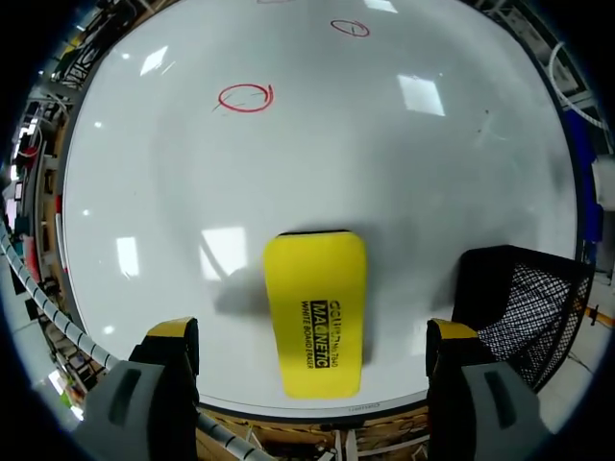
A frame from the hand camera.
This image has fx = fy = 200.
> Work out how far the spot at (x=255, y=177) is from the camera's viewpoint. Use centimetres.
11.8 centimetres
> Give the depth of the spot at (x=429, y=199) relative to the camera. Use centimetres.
11.6 centimetres
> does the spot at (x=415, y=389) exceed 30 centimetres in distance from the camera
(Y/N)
N
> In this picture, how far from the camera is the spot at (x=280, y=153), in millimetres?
116 millimetres
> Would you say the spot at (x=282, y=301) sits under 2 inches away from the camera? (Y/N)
N
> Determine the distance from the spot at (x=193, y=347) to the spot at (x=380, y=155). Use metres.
0.146 metres
